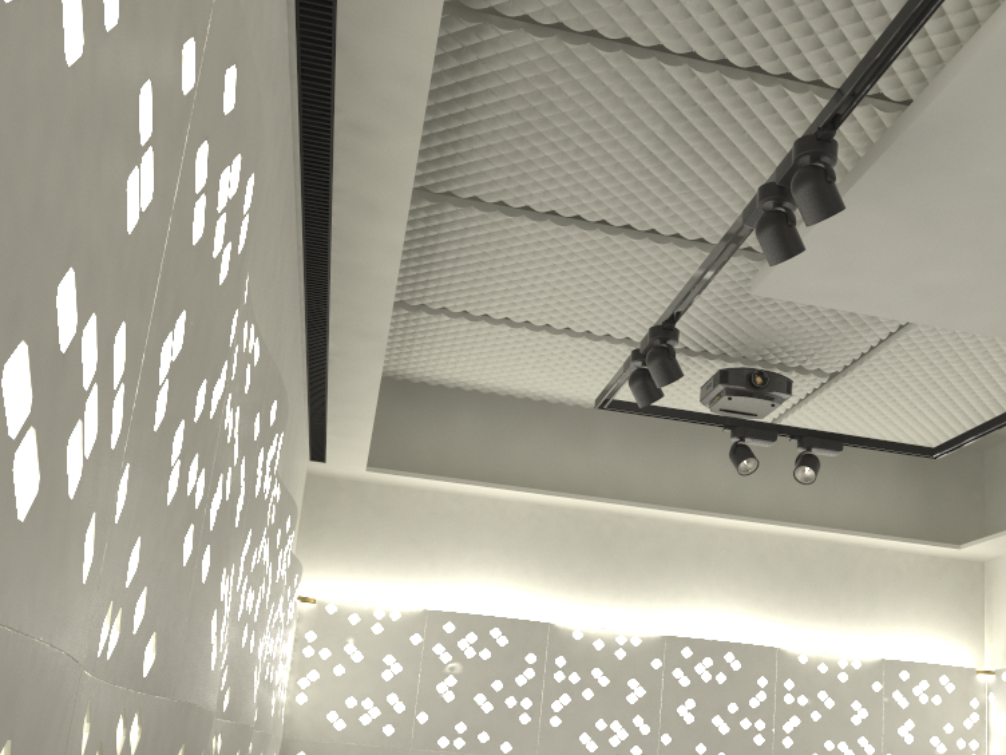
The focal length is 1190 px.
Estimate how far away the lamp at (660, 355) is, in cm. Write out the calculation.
Edge pixels: (658, 323), (664, 387)
Real size ≈ 20.1 cm
Size in the image = √((664 - 658)² + (387 - 323)²) = 64 px
Depth = focal length · real size / size in the image = 1190 · 20.1 / 64 = 373.7 cm
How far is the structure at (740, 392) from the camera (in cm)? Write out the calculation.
Edge pixels: (701, 386), (789, 397)
Real size ≈ 37.9 cm
Size in the image = √((789 - 701)² + (397 - 386)²) = 89 px
Depth = focal length · real size / size in the image = 1190 · 37.9 / 89 = 506.8 cm
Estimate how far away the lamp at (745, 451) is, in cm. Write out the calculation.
Edge pixels: (747, 427), (747, 476)
Real size ≈ 19.0 cm
Size in the image = 476 - 427 = 49 px
Depth = focal length · real size / size in the image = 1190 · 19.0 / 49 = 461.4 cm
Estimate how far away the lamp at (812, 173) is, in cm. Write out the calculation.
Edge pixels: (806, 132), (818, 223)
Real size ≈ 20.1 cm
Size in the image = √((818 - 806)² + (223 - 132)²) = 92 px
Depth = focal length · real size / size in the image = 1190 · 20.1 / 92 = 260.0 cm
